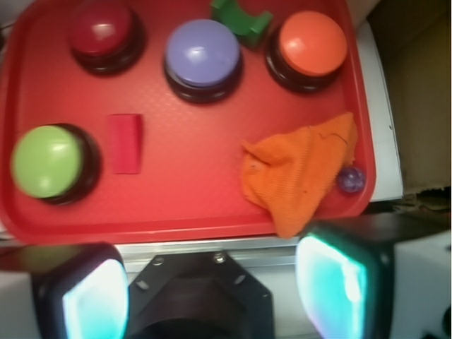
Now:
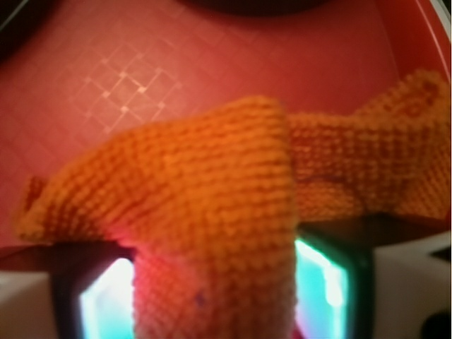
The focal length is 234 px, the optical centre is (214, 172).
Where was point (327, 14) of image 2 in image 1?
[325, 92]
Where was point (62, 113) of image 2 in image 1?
[247, 121]
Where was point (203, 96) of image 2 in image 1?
[288, 118]
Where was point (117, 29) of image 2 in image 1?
[261, 95]
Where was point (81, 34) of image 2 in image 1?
[250, 96]
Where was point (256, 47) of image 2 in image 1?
[303, 103]
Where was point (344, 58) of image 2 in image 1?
[329, 107]
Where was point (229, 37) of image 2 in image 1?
[295, 100]
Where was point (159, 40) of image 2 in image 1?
[274, 100]
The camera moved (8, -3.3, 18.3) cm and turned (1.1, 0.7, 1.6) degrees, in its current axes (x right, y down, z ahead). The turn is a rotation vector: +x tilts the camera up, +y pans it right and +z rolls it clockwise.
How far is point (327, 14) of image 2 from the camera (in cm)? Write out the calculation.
Match in image 1: (325, 92)
Lens distortion: too large to triangulate
Depth by eye: about 7.9 cm
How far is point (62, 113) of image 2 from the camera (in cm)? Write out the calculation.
Match in image 1: (247, 121)
Lens distortion: too large to triangulate
Depth by eye: about 7.2 cm
